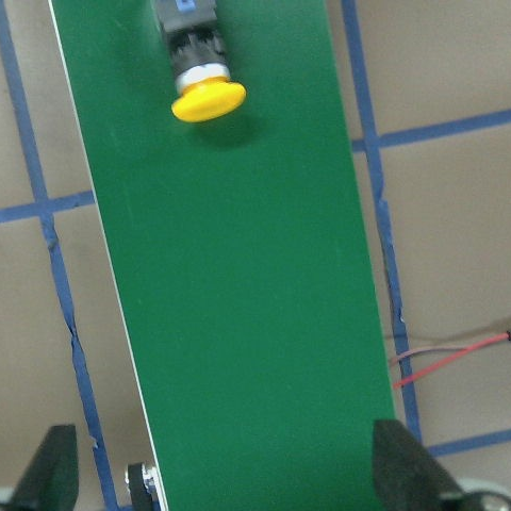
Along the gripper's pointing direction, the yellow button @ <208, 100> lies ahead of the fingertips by 9.6 cm.
